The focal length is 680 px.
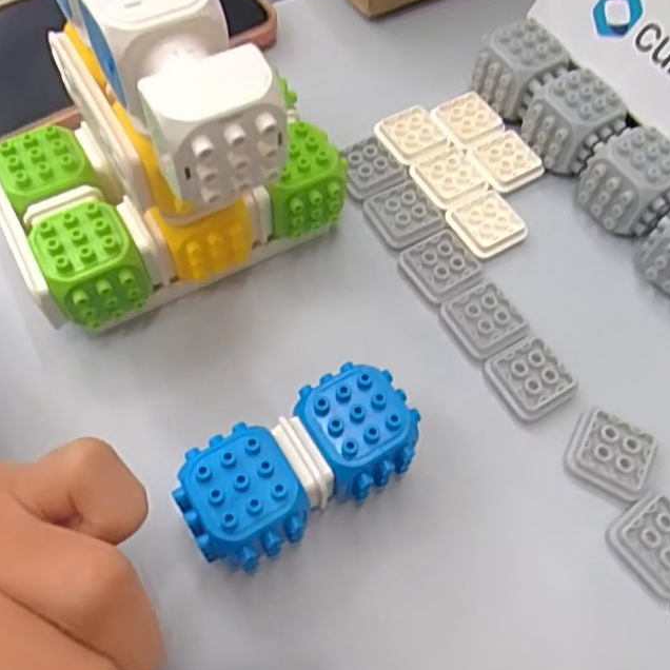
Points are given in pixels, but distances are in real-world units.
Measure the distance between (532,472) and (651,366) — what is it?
70 millimetres

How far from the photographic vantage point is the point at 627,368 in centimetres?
26.2

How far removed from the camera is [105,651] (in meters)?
0.141

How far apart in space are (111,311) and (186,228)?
0.040m

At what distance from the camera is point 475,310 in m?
0.262

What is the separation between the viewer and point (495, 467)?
0.781ft

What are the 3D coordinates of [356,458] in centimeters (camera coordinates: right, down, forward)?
(0.7, 3.7, 20.7)

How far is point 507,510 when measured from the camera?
231mm

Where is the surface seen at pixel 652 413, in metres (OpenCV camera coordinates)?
(0.120, 0.030, 0.255)

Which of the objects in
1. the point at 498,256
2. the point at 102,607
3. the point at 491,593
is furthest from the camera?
the point at 498,256

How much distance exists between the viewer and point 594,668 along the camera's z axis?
21.1cm

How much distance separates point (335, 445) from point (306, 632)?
0.060 m

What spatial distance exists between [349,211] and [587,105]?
109 millimetres

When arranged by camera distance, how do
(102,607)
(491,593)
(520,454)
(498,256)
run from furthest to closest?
1. (498,256)
2. (520,454)
3. (491,593)
4. (102,607)

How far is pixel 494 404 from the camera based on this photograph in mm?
249

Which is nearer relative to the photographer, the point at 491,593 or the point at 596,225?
the point at 491,593

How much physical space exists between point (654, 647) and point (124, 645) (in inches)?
6.45

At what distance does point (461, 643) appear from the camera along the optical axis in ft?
0.698

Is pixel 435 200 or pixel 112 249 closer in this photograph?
pixel 112 249

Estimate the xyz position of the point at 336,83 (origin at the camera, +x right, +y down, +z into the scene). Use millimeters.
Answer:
(1, -131, 353)

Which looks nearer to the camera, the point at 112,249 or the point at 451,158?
the point at 112,249

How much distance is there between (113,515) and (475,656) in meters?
0.122

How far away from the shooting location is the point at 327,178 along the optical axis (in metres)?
0.249
